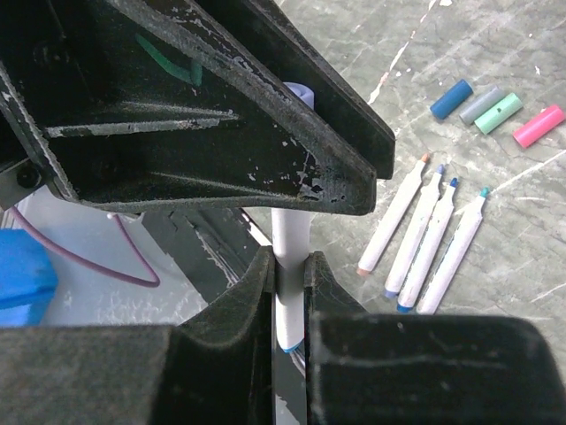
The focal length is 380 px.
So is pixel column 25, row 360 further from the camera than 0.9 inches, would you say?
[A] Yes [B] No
A
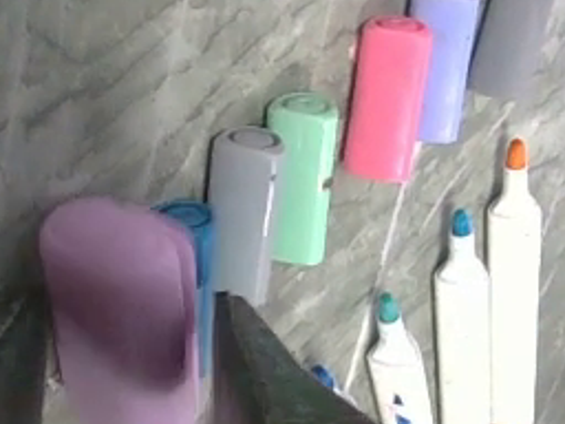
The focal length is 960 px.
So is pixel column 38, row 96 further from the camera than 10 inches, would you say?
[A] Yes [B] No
B
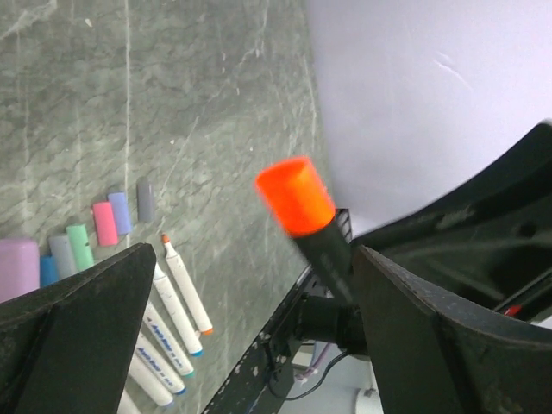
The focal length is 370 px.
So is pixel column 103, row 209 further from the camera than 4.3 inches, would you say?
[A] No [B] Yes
B
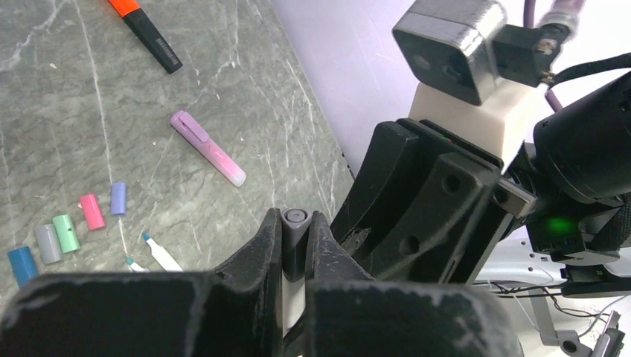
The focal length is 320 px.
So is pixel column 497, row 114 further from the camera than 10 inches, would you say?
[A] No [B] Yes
A
